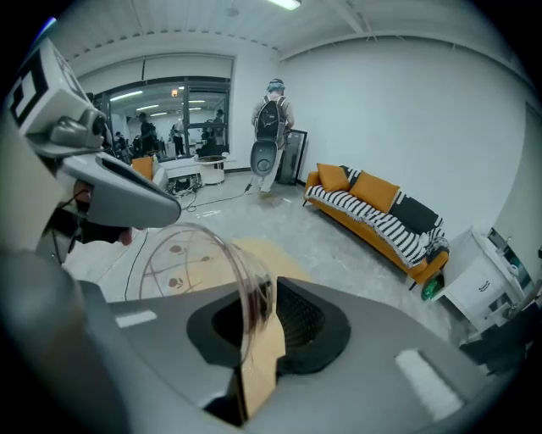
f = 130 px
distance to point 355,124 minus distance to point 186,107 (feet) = -1.4
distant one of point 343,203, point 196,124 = point 196,124
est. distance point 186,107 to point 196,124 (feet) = 1.3
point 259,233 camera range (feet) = 4.3
